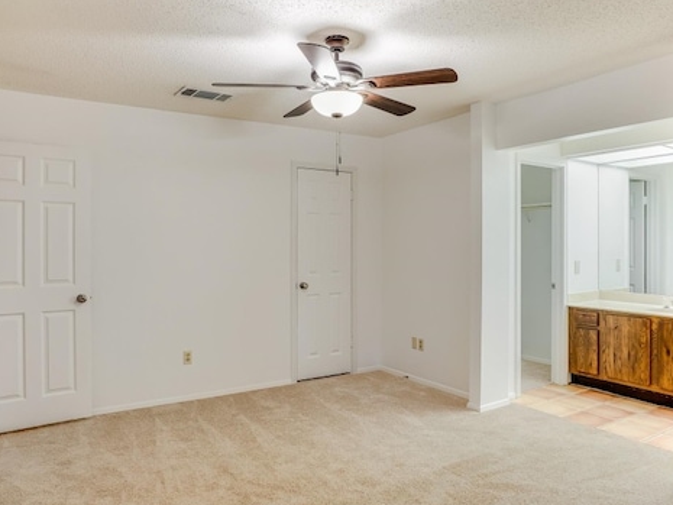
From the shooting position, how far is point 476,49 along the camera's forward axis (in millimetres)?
3050

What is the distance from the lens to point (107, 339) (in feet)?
14.2

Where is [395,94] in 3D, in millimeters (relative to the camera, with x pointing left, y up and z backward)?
(-448, 1184, -3966)

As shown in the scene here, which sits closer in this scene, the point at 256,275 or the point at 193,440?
the point at 193,440

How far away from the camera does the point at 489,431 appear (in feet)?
12.4

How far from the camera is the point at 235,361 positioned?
4852 mm

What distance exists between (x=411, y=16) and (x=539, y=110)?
1.73 meters

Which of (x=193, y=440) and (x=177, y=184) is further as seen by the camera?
(x=177, y=184)

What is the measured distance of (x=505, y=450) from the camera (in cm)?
344

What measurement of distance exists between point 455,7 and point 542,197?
12.5ft

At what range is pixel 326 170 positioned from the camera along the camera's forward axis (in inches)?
209

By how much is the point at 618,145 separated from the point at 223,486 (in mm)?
4027

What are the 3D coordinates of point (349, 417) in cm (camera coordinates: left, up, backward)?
(-10, -126, -412)

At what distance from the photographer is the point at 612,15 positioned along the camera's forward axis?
2.54 m

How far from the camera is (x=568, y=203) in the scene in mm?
4997

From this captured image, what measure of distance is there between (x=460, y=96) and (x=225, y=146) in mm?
2107

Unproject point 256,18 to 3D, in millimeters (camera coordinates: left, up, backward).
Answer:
(393, 1167, -2652)

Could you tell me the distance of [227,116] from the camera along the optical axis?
473cm

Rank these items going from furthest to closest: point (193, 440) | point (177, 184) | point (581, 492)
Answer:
point (177, 184) > point (193, 440) > point (581, 492)

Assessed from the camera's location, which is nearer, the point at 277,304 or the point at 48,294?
the point at 48,294

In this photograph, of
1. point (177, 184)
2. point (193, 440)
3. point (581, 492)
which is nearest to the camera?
point (581, 492)

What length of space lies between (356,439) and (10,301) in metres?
2.64

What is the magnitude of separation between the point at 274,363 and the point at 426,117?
2655mm
